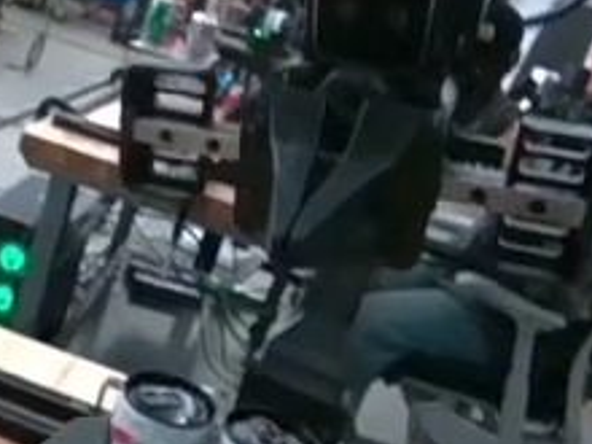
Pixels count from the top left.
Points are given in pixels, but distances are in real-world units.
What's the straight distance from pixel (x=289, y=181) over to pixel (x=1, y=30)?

Estimated: 661.1cm.

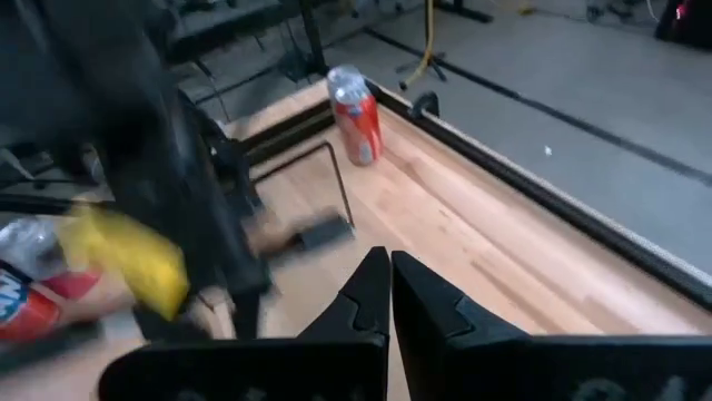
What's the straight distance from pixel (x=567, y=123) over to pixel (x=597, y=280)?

Estimated: 180.0cm.

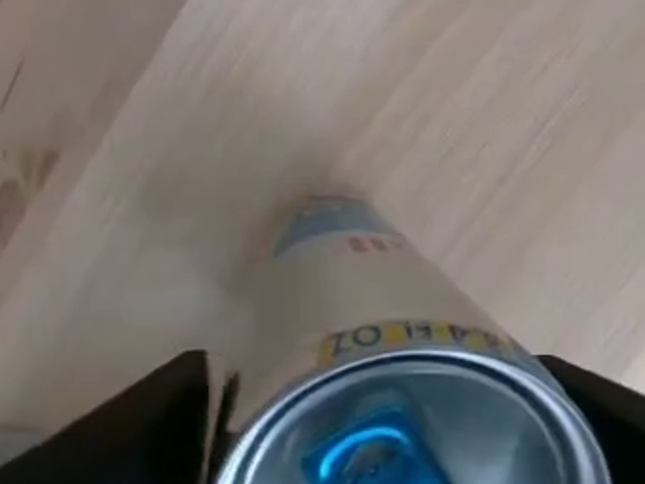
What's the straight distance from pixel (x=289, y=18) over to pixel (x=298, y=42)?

Estimated: 0.8cm.

